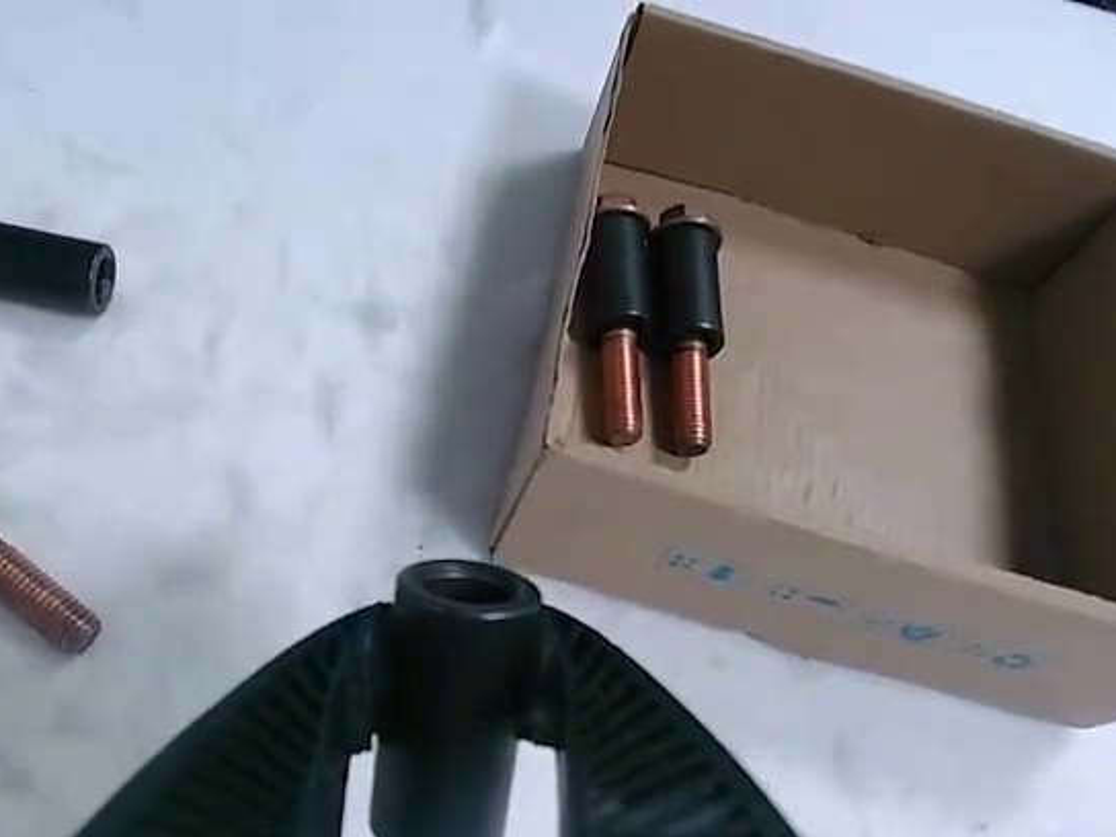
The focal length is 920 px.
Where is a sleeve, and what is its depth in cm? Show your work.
Pixel: (446, 747)
Edge pixels: (381, 703), (521, 723)
Span in pixels = sqrt((521 - 381)^2 + (723 - 703)^2) = 141 px
Actual span: about 1.9 cm
Depth = focal length * actual span / span in pixels = 920 * 1.9 / 141 = 12.4 cm
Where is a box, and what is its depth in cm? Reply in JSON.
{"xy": [780, 587], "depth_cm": 19.5}
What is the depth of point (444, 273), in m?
0.248
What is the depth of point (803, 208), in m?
0.279
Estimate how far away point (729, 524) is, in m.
0.179
